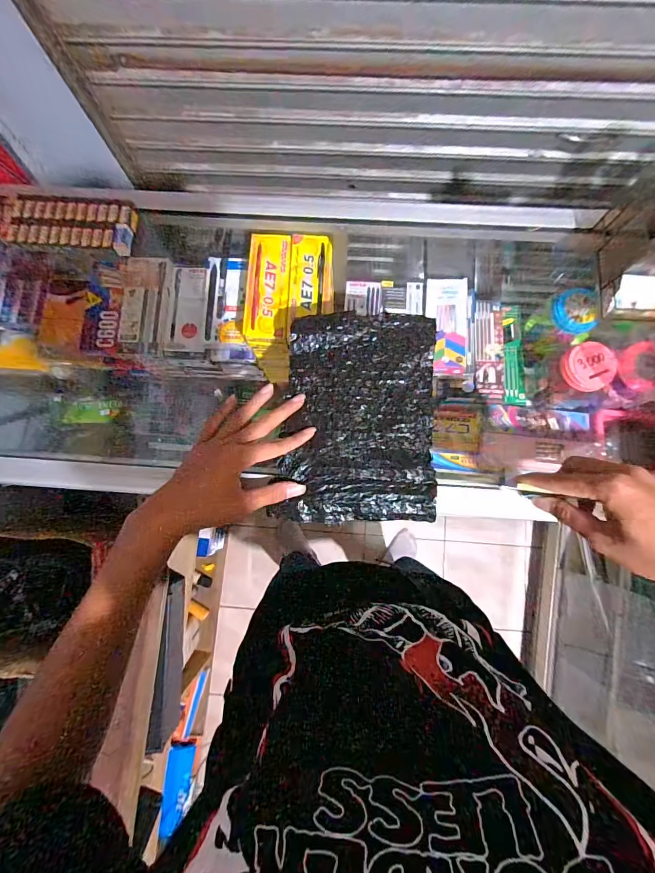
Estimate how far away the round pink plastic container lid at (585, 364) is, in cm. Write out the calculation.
Edge pixels: (559, 366), (617, 366)
True size ≈ 8.3 cm
Apparent size = 617 − 559 = 58 px
Focal length ≈ 380 px
Distance from the camera = focal length × true size / apparent size = 380 × 8.3 / 58 = 54.4 cm
